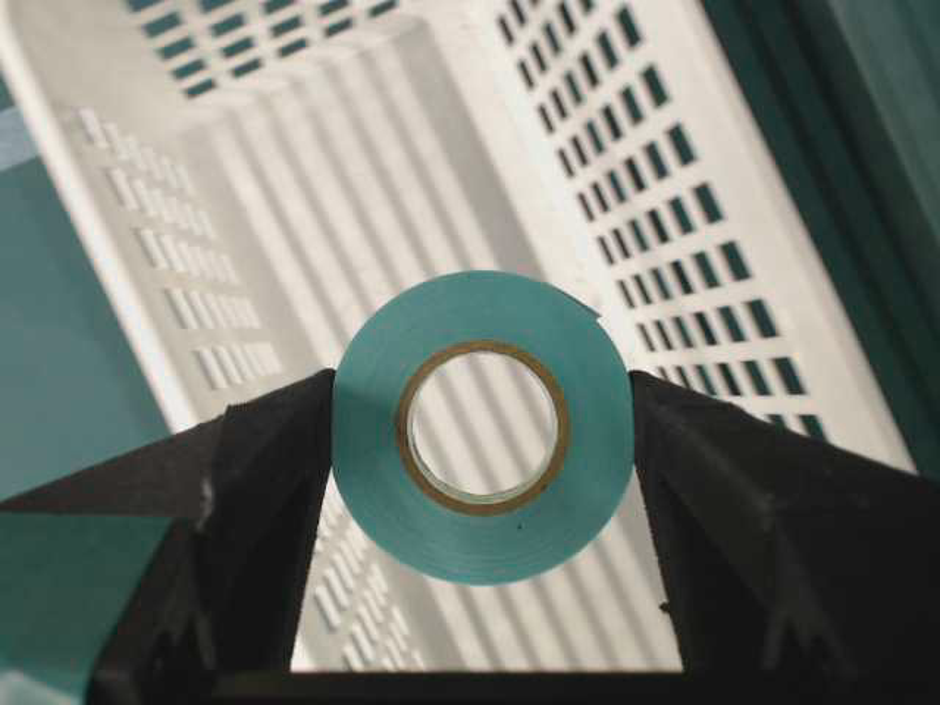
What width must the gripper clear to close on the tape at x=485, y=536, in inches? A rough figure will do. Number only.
2
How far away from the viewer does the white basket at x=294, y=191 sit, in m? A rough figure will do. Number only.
0.32
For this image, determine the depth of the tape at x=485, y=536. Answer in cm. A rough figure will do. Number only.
16
